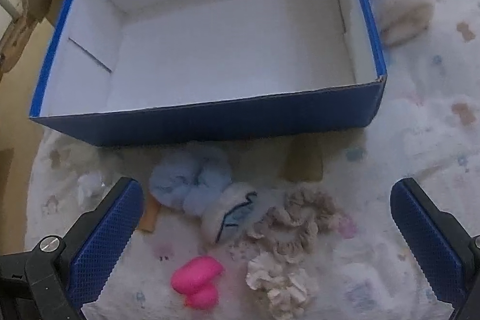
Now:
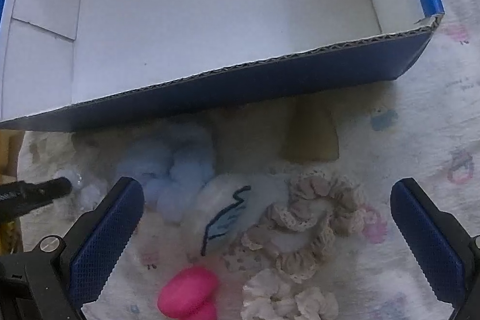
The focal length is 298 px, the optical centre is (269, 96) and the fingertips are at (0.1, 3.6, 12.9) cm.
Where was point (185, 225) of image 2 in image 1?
[207, 215]
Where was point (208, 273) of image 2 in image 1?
[215, 261]
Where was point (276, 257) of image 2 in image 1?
[273, 244]
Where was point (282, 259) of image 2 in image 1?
[278, 245]
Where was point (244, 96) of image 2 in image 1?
[254, 128]
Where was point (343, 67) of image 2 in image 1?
[327, 108]
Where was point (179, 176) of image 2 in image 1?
[206, 179]
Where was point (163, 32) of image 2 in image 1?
[195, 77]
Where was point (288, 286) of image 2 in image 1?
[281, 267]
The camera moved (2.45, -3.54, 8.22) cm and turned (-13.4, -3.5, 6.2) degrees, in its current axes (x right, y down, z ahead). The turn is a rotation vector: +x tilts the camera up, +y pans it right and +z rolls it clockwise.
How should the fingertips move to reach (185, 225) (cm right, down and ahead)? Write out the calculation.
Match in image 1: (207, 215)
Lens distortion: large, but it mostly cancels out here
Without the rotation = (207, 215) rotated by (13.4, 3.5, -6.2) degrees = (238, 144)
Shift in y = 144 − 225 = -81 px
Pixels from centre = 144 − 96 = 48 px
Depth = (focal length × move down − pixels from centre × move ahead) ÷ shift = (298 × (-3.54) − 48 × 8.22) ÷ (-81) = (-1054.92 − 394.56) ÷ (-81) = -1449.48 ÷ (-81) = 17.9 cm
Right of the camera ≈ -5.5 cm
Down from the camera ≈ 8.5 cm
Offset = (right, down, depth) − fingertips = (-5.5, 8.5, 17.9) − (0.1, 3.6, 12.9) = (-5.6, 4.9, 5.0) cm
If I closed now, would that point be between the fingertips? no
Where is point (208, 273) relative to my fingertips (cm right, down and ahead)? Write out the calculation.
Match in image 1: (215, 261)
Lens distortion: large, but it mostly cancels out here
Without the rotation = (215, 261) rotated by (13.4, 3.5, -6.2) degrees = (251, 182)
Shift in y = 182 − 273 = -91 px
Pixels from centre = 182 − 96 = 86 px
Depth = (focal length × move down − pixels from centre × move ahead) ÷ shift = (298 × (-3.54) − 86 × 8.22) ÷ (-91) = (-1054.92 − 706.92) ÷ (-91) = -1761.84 ÷ (-91) = 19.4 cm
Right of the camera ≈ -4.6 cm
Down from the camera ≈ 13.4 cm
Offset = (right, down, depth) − fingertips = (-4.6, 13.4, 19.4) − (0.1, 3.6, 12.9) = (-4.7, 9.8, 6.5) cm
If I closed now, would that point be between the fingertips? no
